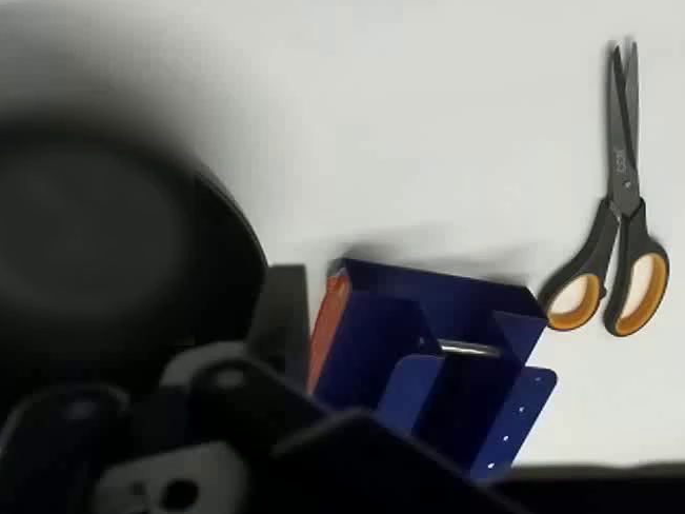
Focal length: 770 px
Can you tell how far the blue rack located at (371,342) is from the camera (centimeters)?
roughly 42.8 centimeters
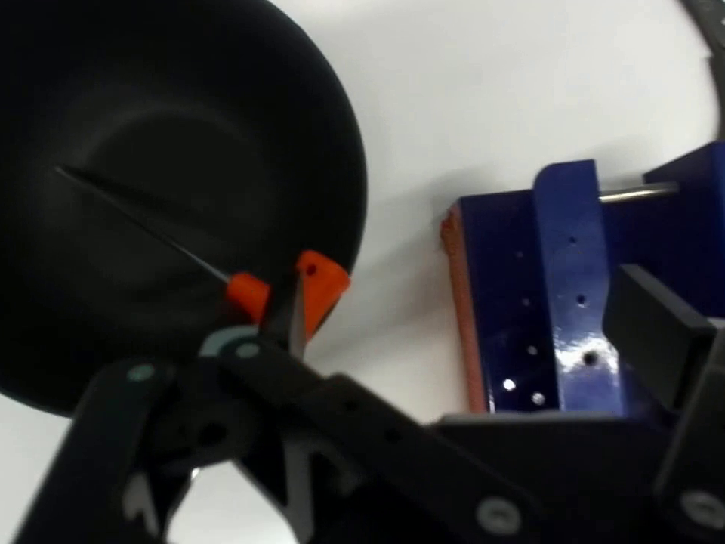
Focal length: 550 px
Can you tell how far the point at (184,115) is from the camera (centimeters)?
roughly 29.9 centimeters
